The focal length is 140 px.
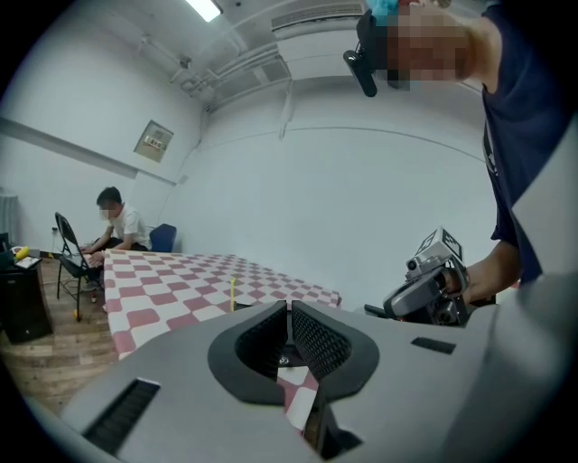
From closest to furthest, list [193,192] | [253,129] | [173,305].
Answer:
[173,305] → [253,129] → [193,192]

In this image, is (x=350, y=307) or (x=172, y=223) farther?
(x=172, y=223)

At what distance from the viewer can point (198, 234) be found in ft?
5.089

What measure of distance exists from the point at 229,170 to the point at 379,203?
158.3cm

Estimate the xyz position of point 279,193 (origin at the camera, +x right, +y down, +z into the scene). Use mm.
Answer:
(-82, -339, 1178)

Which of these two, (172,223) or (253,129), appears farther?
(172,223)

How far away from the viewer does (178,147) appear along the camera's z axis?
170.6 cm

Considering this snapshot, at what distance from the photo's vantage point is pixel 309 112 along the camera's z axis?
119.6 centimetres

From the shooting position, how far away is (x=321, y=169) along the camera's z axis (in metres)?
1.064

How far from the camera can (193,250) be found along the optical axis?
1.561 m

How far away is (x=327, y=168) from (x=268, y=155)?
25.08 inches

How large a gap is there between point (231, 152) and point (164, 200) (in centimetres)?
141.7

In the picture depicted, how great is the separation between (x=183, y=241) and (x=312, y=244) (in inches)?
71.32

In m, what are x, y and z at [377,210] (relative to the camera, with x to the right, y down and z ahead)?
(0.634, -0.158, 0.875)

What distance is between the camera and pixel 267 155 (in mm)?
1291

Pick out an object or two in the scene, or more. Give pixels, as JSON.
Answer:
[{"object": "stick", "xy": [232, 292]}, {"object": "person", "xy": [113, 227]}]

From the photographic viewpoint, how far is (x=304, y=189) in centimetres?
109.6

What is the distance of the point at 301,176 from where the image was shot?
1.122 m
